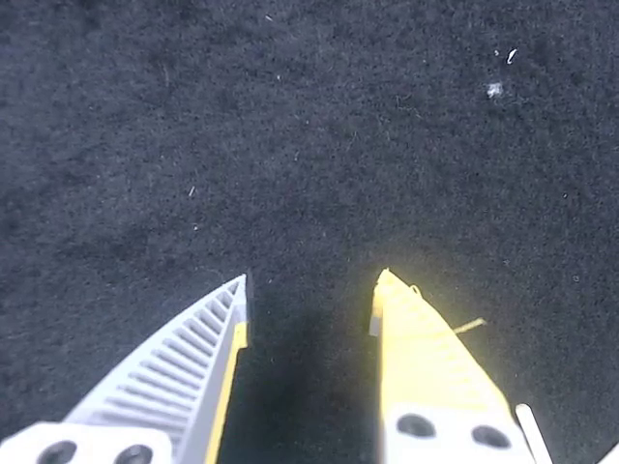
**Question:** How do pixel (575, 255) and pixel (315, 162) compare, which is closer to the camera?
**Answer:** pixel (315, 162)

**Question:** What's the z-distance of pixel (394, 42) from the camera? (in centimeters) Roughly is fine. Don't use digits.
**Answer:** sixteen centimetres

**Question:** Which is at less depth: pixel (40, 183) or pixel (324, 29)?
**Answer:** pixel (40, 183)

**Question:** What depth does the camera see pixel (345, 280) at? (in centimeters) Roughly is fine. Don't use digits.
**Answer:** fifteen centimetres

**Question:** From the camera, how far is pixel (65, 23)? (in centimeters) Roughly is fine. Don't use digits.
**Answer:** thirteen centimetres

